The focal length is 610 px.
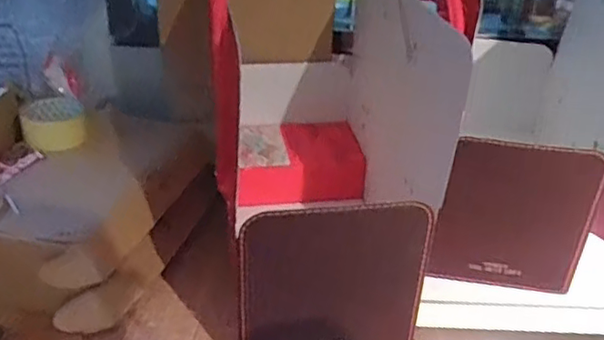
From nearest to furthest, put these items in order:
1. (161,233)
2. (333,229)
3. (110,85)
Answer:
(333,229) < (161,233) < (110,85)

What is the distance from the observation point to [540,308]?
2.741 feet

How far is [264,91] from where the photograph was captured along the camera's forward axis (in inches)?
35.85

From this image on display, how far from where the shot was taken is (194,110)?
85.3cm

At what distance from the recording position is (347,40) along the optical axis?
3.301 feet

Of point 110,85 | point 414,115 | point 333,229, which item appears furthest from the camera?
point 110,85

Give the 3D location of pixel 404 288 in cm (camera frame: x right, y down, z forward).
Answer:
(11.1, 12.9, 65.9)

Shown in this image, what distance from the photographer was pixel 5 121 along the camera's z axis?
831 mm

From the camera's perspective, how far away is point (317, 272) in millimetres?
669

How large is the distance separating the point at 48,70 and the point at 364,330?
1.824ft

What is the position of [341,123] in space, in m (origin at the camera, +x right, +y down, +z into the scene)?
(0.057, -0.068, 0.877)

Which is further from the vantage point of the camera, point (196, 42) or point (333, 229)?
point (196, 42)

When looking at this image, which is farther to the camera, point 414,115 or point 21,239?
point 414,115

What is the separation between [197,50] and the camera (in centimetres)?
77.0

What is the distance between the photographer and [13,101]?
0.839m

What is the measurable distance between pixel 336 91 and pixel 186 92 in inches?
8.16

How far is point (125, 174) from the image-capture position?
76.0 cm

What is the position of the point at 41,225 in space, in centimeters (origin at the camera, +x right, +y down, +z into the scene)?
(-28.4, 6.0, 66.1)

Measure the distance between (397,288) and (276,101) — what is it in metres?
0.375

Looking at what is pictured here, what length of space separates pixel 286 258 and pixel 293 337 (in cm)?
8.6

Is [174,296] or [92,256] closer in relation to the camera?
[92,256]

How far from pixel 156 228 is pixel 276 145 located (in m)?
0.195

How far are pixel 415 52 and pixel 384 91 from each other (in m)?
0.121
